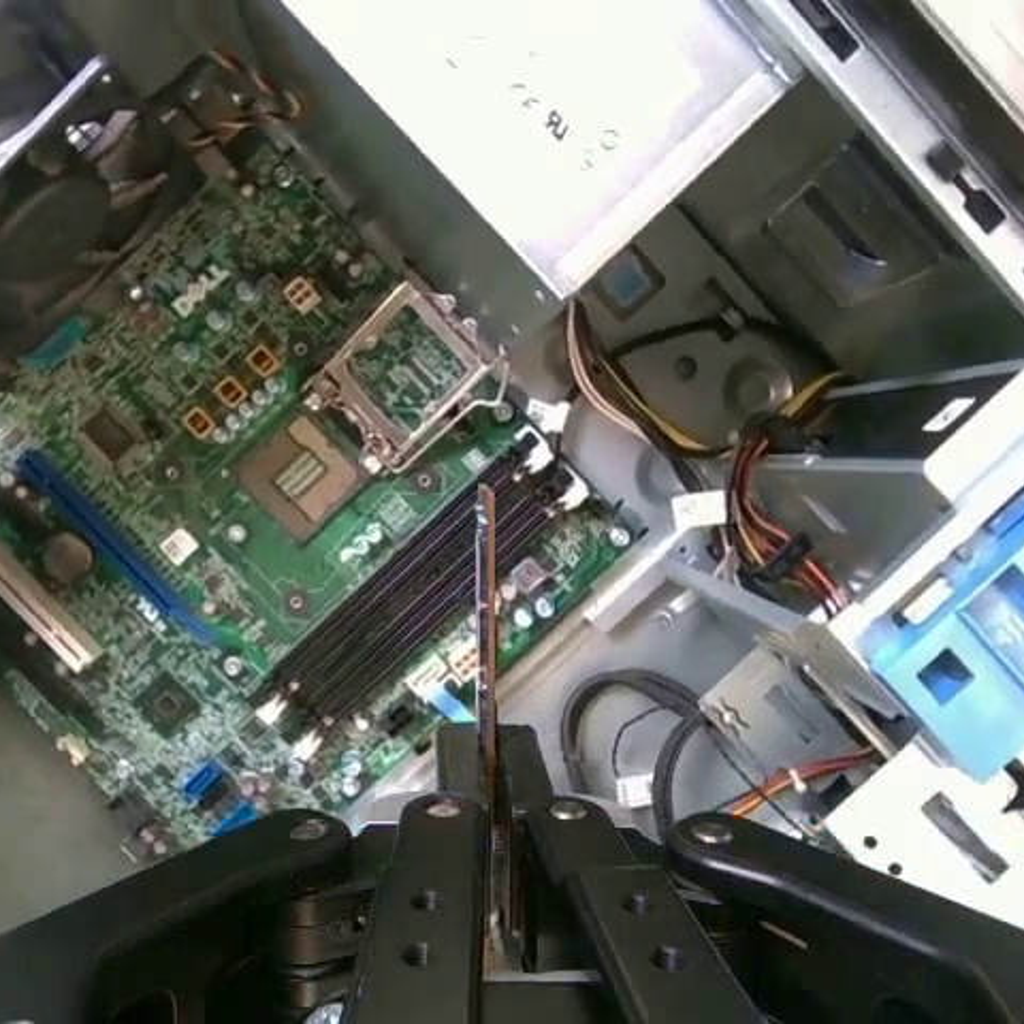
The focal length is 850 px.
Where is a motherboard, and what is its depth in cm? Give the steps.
Position in the image: (186, 532)
Endpoints: (32, 717), (463, 325)
Size in the image = sqrt((463 - 32)^2 + (717 - 325)^2) = 583 px
Actual size ≈ 24.6 cm
Distance from the camera = focal length * actual size / size in the image = 850 * 24.6 / 583 = 35.9 cm
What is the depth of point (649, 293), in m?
0.356
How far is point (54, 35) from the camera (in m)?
0.208
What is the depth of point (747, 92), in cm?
20.4
